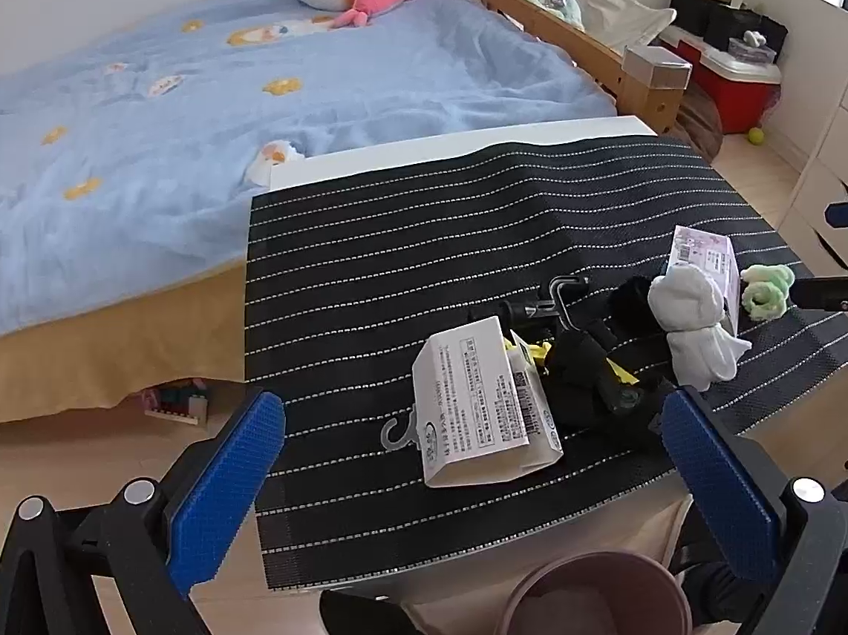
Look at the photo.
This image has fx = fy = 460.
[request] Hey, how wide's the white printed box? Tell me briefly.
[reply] 6 centimetres, roughly.
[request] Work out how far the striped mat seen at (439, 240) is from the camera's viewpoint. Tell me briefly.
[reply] 32 centimetres.
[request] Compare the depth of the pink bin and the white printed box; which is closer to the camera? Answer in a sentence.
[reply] The white printed box sits closer.
